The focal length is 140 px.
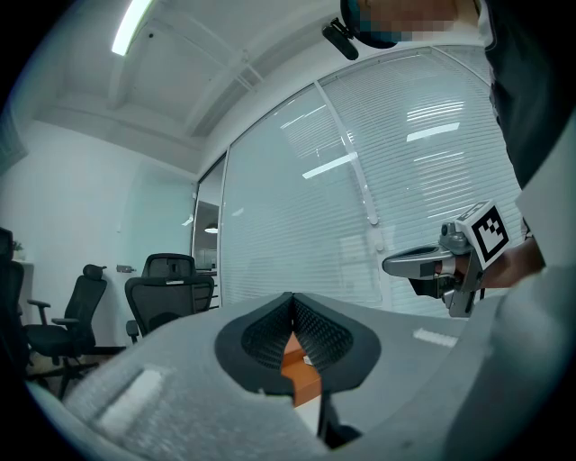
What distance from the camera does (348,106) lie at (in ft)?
1.95

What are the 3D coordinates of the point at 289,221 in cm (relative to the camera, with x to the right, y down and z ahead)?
(0.3, -3.3, 70.0)

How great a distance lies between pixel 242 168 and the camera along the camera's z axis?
3.465 ft

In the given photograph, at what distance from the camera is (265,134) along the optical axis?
972 mm

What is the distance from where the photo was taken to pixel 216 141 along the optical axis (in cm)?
164.3

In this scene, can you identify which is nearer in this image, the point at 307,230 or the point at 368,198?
the point at 368,198

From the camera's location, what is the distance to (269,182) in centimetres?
83.6

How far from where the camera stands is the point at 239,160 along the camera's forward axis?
111.0cm

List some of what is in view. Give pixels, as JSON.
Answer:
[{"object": "orange box", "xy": [296, 360]}]

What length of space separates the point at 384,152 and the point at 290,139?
588mm

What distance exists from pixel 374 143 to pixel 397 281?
587 millimetres

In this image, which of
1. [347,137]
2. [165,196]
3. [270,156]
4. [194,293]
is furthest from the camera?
[165,196]

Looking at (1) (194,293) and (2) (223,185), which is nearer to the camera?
(1) (194,293)

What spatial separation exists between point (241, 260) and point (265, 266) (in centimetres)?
22.4

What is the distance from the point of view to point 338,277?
514 millimetres

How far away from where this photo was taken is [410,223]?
394mm

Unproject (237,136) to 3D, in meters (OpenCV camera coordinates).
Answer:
(-0.549, -0.979, 1.236)

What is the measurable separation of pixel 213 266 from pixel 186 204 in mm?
928
